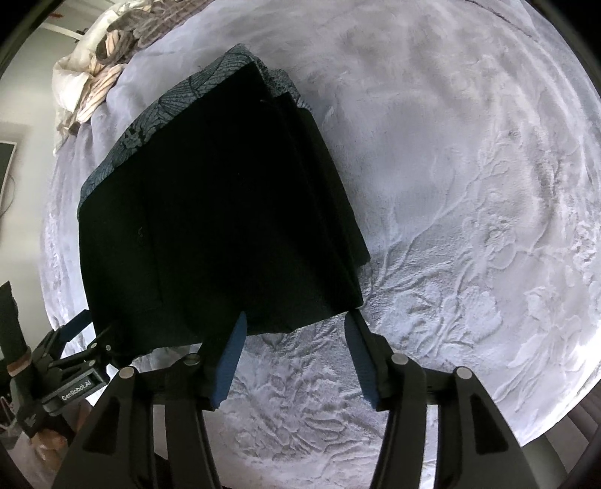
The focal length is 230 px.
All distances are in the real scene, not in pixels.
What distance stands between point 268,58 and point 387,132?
0.495ft

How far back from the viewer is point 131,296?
0.159 metres

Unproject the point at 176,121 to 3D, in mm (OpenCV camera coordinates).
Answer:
(-88, -99, 133)

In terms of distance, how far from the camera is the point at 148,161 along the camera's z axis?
5.68 inches

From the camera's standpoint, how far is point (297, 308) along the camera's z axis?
127 millimetres

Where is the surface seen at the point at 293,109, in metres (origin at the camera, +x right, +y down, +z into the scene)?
(-0.001, -0.087, 0.118)

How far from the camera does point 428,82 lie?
0.406 feet

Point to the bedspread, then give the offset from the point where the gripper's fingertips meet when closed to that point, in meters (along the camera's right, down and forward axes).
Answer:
(469, 225), offset (0.110, -0.056, -0.012)

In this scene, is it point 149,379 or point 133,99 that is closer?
point 149,379

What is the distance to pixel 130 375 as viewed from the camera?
0.060m

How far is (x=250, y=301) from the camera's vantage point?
13.3 centimetres

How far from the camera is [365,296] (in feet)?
0.464

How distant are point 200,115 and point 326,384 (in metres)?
0.205

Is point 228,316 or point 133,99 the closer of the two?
point 228,316

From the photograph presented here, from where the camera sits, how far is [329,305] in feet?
0.404

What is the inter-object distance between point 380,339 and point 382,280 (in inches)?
2.14

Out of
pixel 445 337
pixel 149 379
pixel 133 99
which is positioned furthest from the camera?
pixel 133 99

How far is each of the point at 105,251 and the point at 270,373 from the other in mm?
185
